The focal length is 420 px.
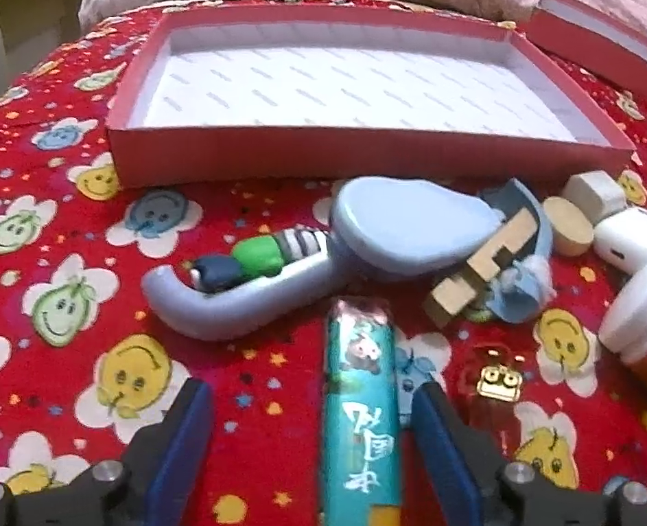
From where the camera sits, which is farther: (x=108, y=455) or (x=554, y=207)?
(x=554, y=207)

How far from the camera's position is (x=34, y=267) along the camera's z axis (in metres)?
0.146

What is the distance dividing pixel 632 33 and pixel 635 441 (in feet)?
2.094

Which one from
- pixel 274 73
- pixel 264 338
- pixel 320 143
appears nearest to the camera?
pixel 264 338

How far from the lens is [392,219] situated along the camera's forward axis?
0.140 m

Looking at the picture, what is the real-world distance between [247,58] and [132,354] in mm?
225

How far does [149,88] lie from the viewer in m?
0.218

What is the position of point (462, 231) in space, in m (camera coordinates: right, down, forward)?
(0.052, -0.012, 0.153)

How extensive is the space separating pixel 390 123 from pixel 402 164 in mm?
56

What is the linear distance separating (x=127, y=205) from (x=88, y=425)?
0.326 ft

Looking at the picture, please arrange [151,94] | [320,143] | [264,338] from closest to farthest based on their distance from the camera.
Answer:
[264,338] < [320,143] < [151,94]

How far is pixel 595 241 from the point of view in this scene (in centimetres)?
17.5

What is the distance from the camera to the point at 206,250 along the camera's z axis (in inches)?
6.28

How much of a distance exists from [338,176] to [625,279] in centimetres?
15.1

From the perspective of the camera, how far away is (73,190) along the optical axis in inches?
6.93

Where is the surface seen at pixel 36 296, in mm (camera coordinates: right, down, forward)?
(-112, 12, 137)

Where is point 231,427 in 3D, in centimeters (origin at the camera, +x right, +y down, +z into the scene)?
(-2.8, 5.0, 11.8)

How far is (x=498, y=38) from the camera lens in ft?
0.970

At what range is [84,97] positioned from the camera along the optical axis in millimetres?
233

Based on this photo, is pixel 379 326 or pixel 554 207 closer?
pixel 379 326

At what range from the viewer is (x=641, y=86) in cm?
37.3

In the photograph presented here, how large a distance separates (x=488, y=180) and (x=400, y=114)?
2.76 inches

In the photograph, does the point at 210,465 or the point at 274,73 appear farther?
the point at 274,73
